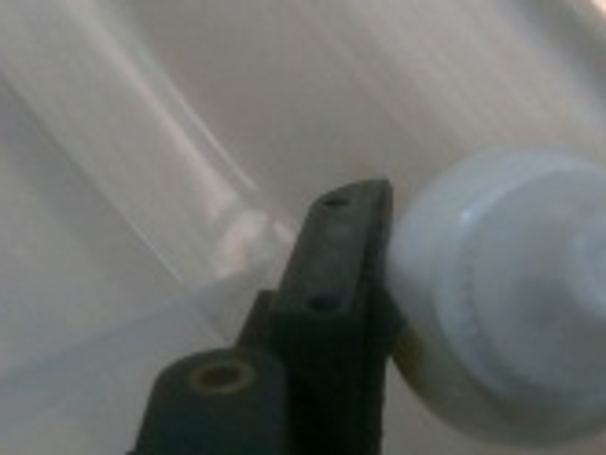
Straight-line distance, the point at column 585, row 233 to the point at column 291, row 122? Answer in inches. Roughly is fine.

4 inches

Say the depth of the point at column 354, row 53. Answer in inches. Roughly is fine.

6 inches

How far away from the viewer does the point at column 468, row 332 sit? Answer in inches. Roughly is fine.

3 inches

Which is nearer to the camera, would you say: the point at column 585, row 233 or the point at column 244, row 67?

The point at column 585, row 233

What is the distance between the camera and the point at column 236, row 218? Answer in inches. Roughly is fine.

6 inches

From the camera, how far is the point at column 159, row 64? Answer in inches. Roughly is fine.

6 inches

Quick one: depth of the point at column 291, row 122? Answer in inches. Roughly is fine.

6 inches

